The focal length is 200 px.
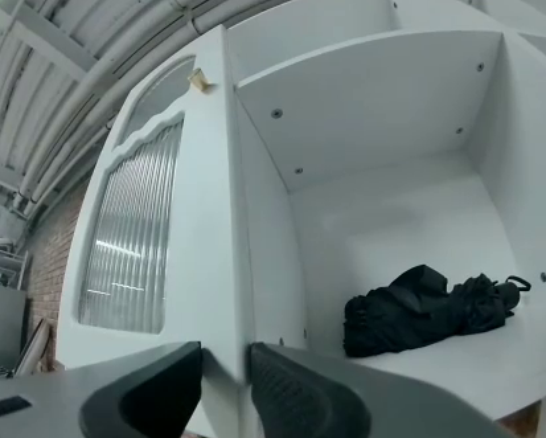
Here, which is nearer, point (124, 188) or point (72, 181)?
point (124, 188)

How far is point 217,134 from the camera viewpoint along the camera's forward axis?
0.158 meters

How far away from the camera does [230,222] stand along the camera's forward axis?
0.126m

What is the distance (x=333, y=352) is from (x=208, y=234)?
0.881 feet

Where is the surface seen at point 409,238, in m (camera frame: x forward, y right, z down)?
(0.307, 0.220, 0.026)

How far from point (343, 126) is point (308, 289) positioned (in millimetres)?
253

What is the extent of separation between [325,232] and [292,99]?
0.695 ft

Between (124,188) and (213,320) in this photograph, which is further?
(124,188)

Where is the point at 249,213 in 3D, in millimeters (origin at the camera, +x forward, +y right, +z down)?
(148, -17, -4)

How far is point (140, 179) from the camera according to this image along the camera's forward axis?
0.689 feet

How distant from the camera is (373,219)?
1.106 ft

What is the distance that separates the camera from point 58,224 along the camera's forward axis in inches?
43.63

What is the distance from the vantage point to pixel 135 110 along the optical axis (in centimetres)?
34.9

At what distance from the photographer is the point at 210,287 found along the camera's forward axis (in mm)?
112

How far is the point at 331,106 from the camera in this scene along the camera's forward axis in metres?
0.261

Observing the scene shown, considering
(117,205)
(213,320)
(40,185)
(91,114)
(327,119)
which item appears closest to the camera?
(213,320)

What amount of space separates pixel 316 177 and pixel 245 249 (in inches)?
11.54

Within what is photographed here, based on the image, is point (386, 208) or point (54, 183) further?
point (54, 183)

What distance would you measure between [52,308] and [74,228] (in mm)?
573

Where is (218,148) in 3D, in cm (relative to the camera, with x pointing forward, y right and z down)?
(15.2, -4.1, -5.6)

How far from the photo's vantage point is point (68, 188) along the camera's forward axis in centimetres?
132.0

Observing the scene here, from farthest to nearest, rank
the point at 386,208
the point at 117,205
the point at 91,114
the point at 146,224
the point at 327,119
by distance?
the point at 91,114 → the point at 386,208 → the point at 327,119 → the point at 117,205 → the point at 146,224

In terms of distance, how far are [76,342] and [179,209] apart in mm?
194
